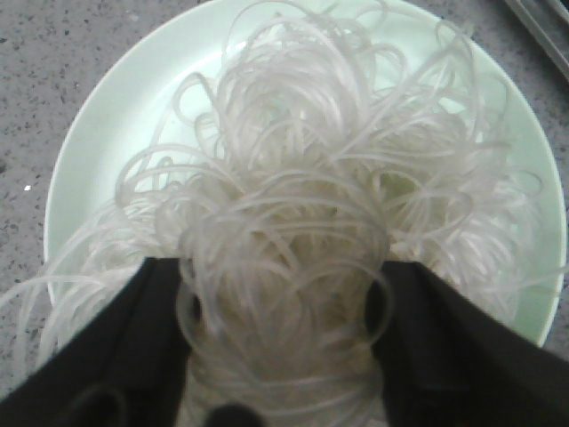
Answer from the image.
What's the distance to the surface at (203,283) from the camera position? Looks like 4.0 inches.
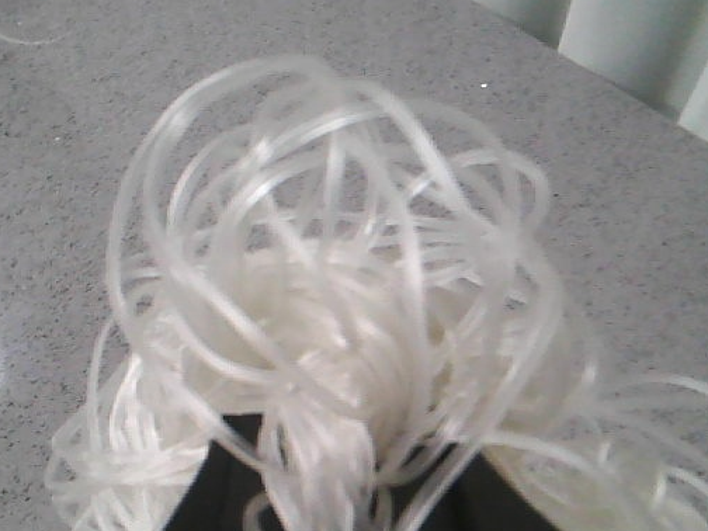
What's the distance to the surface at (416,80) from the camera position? Looks like 23.6 inches.
